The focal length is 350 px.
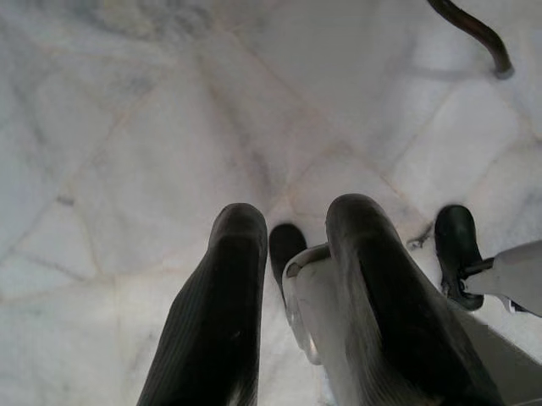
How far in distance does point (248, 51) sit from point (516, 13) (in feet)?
1.640

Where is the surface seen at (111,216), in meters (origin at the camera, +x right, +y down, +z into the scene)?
(-0.301, 0.027, 0.634)

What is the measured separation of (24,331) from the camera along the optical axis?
645mm

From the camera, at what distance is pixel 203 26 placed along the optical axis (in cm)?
62.7

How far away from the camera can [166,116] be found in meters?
0.634

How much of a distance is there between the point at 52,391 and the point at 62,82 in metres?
0.586

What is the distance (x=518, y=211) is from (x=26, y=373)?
0.981 meters

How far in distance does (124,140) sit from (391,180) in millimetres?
500

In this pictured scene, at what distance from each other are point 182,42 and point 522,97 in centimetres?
64.2

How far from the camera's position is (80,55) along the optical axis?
629 millimetres

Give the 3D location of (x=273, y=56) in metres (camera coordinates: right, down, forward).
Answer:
(0.000, -0.268, 0.631)

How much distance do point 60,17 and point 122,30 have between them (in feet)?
0.379

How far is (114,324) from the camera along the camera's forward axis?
0.644m

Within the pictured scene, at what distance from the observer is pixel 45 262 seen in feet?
2.090

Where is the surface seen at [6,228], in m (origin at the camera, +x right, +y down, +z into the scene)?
(-0.497, 0.050, 0.634)

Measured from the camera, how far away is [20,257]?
637mm

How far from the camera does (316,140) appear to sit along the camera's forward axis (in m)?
0.635

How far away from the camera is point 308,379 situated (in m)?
0.650
